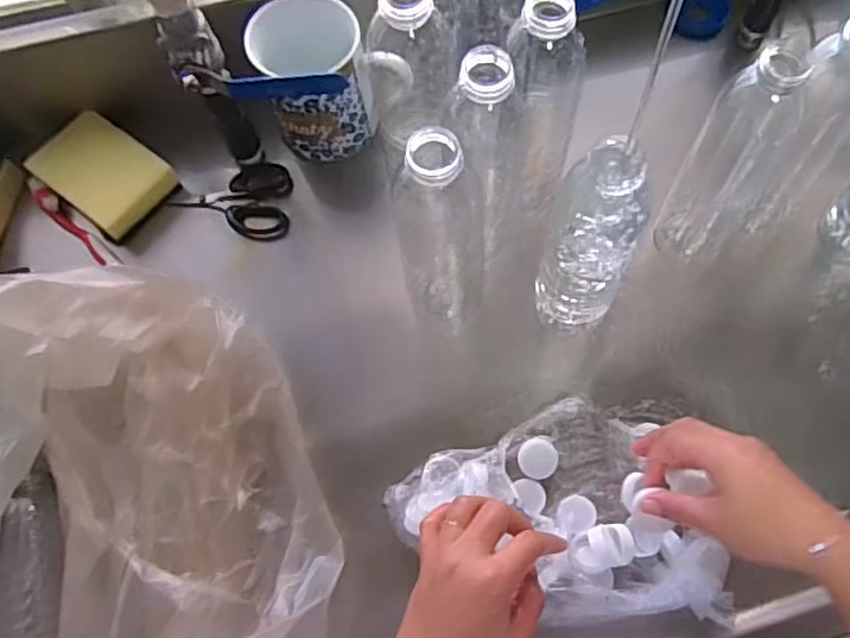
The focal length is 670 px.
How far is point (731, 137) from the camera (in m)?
0.485
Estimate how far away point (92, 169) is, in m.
0.567
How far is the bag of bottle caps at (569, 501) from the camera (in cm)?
51.0
